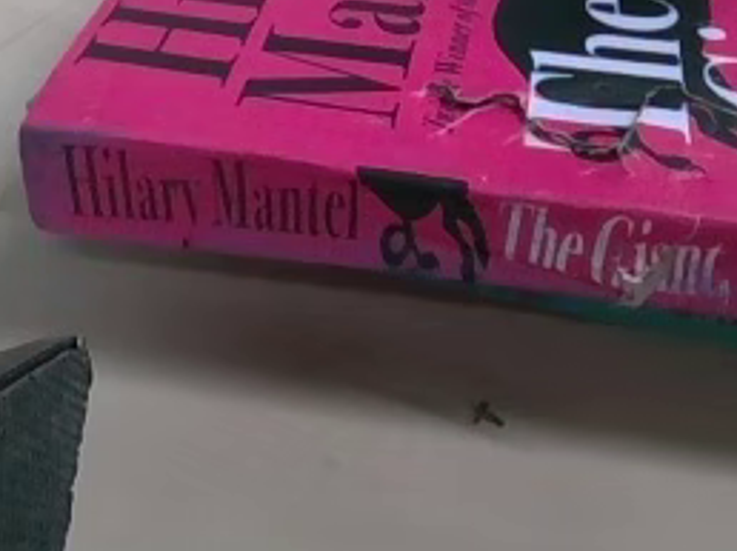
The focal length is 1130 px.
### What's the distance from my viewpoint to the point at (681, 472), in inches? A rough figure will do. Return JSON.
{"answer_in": 9}

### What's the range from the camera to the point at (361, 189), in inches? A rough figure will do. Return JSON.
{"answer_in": 9}

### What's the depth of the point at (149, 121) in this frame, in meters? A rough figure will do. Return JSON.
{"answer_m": 0.23}

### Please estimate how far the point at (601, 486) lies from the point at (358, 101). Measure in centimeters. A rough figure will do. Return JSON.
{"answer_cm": 10}

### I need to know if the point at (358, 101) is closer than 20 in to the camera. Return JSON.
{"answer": true}

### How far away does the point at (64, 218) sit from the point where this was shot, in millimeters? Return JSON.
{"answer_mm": 244}

